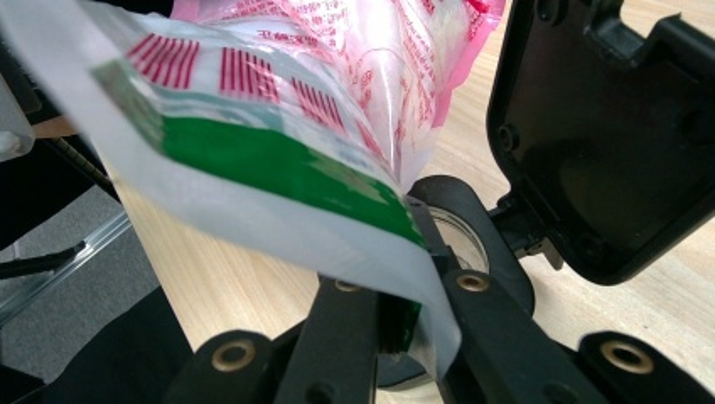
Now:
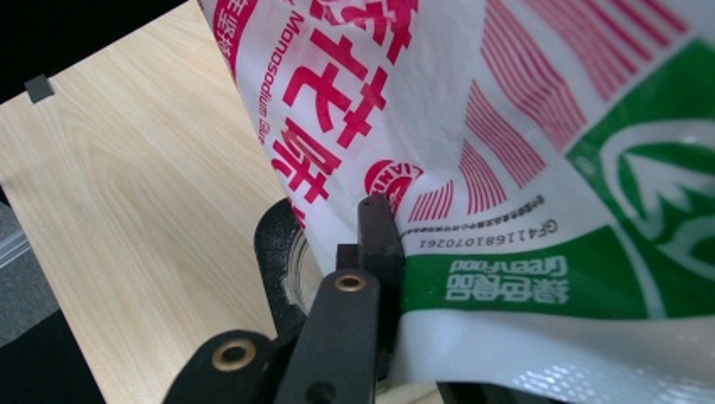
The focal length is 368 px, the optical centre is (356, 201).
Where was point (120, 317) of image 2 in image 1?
[208, 301]
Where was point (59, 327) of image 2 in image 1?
[161, 302]
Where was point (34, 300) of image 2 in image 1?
[135, 271]
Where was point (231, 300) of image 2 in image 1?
[297, 291]
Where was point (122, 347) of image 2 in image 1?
[211, 326]
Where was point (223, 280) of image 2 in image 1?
[289, 273]
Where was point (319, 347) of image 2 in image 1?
on the gripper
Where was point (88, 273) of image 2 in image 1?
[182, 262]
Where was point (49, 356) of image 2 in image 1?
[155, 325]
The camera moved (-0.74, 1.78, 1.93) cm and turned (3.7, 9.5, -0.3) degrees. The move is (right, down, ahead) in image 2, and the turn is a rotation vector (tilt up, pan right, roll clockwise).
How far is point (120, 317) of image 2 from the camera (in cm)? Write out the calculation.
In image 1: (208, 301)
Lens distortion: small
Without the rotation = (208, 301) rotated by (-3.7, -9.5, 0.3) degrees = (126, 336)
Parallax in y = 336 - 317 = 19 px
Pixels from centre = 336 - 201 = 135 px
Depth = (focal length * move down - pixels from centre * move ahead) / parallax = (368 * 1.78 - 135 * 1.93) / 19 = (655.04 - 260.55) / 19 = 394.49 / 19 = 20.8 cm
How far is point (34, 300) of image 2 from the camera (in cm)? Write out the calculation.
In image 1: (135, 271)
Lens distortion: small
Without the rotation = (135, 271) rotated by (-3.7, -9.5, 0.3) degrees = (37, 305)
Parallax in y = 305 - 300 = 5 px, too small to triangulate
Depth ≈ 95.2 cm
